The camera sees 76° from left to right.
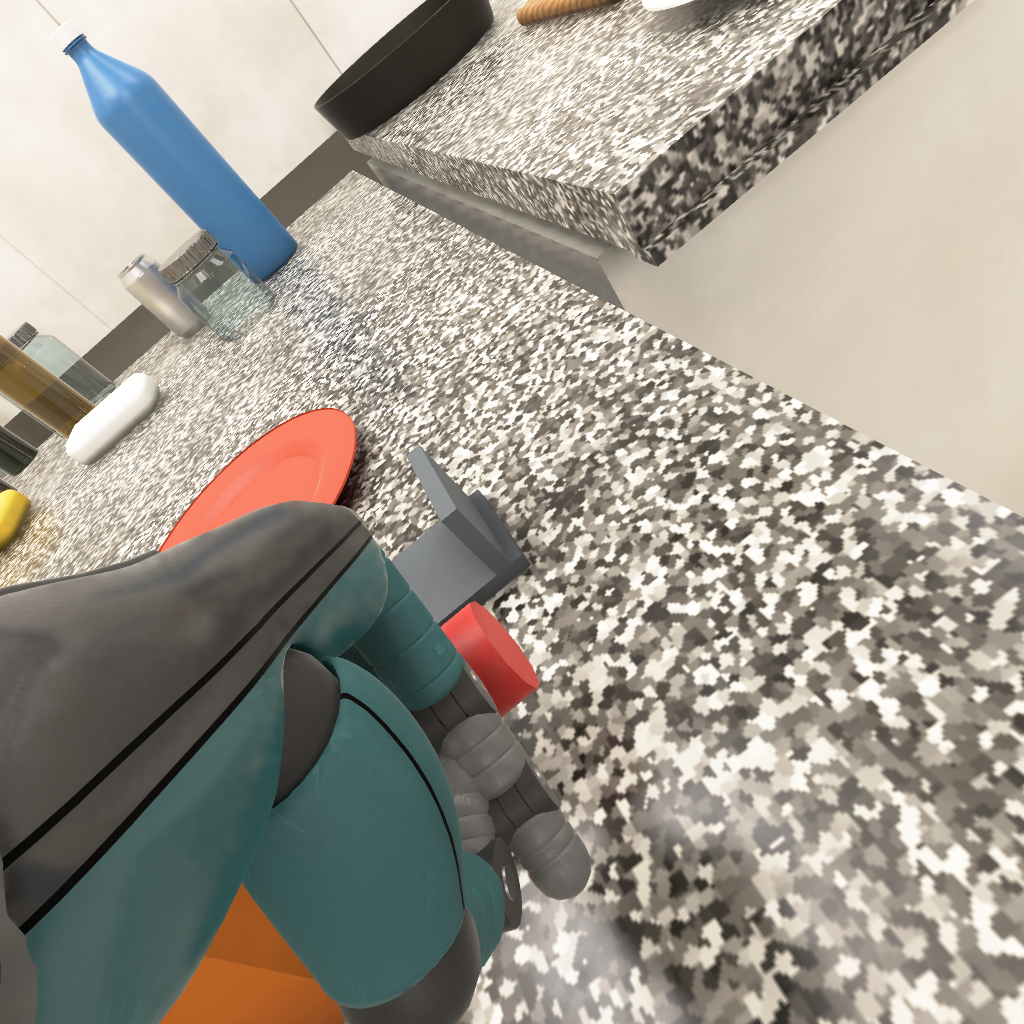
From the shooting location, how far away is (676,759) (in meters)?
0.199

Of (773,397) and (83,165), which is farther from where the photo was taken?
(83,165)

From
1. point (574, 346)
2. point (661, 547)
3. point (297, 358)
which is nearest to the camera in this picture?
point (661, 547)

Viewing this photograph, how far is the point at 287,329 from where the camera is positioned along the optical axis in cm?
73.1

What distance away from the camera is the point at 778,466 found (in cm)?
24.5

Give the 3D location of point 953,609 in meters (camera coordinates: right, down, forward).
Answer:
(0.123, 0.027, 0.182)

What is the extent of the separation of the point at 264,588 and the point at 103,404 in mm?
913

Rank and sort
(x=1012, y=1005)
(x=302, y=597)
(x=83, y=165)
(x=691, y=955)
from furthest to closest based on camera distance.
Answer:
(x=83, y=165) > (x=691, y=955) > (x=1012, y=1005) > (x=302, y=597)

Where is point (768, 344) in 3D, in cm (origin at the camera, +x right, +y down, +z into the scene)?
(21.2, -13.9, 54.1)

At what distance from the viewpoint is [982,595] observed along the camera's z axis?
0.180 meters

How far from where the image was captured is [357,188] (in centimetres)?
99.7

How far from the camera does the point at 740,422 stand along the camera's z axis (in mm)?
269

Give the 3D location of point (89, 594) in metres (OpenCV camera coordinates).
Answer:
(-0.045, 0.009, 0.069)

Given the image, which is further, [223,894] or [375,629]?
[375,629]

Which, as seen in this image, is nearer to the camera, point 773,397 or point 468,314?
point 773,397

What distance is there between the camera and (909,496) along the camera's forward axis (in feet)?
0.686

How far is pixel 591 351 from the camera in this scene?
1.190 ft

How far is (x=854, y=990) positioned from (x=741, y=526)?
0.449ft

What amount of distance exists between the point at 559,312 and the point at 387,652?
1.043ft

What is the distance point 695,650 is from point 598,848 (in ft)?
0.225

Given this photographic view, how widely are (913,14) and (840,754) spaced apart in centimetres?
40.7

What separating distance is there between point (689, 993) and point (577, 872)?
5.8cm

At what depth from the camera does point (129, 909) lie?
54 millimetres
